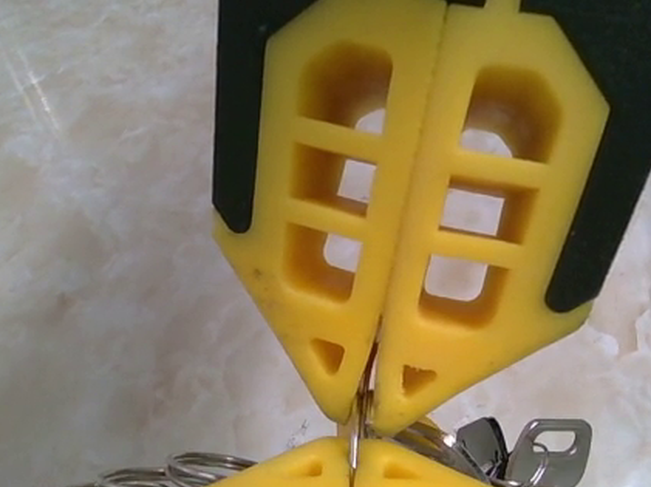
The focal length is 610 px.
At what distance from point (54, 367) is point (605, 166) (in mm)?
295

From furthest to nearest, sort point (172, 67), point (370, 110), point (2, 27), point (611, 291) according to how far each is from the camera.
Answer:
point (2, 27) → point (172, 67) → point (611, 291) → point (370, 110)

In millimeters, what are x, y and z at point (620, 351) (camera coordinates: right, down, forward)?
(139, 51, 279)

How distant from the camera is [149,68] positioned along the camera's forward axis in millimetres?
483

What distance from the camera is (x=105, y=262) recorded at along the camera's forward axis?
34.8 centimetres

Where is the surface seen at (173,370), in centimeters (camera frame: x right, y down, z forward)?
(-7.3, 6.1, 29.6)

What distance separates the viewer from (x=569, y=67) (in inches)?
2.59

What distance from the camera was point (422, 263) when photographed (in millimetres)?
79

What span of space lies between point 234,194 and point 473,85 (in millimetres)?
34

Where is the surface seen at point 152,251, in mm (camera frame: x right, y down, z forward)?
(-98, 4, 350)

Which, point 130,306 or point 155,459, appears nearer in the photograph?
point 155,459

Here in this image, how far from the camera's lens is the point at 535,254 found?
7.5cm

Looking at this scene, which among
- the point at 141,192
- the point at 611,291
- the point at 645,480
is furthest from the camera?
the point at 141,192

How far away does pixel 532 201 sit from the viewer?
0.073m

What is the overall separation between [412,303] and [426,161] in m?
0.020

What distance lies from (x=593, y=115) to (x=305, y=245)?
0.042m

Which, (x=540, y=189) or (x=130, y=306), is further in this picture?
(x=130, y=306)

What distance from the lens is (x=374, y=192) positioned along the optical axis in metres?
0.076

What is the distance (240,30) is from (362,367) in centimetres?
4.8

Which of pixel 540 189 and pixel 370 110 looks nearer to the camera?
pixel 540 189

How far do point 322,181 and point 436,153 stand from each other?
0.020 m

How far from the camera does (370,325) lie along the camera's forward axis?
8.5 cm

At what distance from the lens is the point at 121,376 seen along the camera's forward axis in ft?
0.973
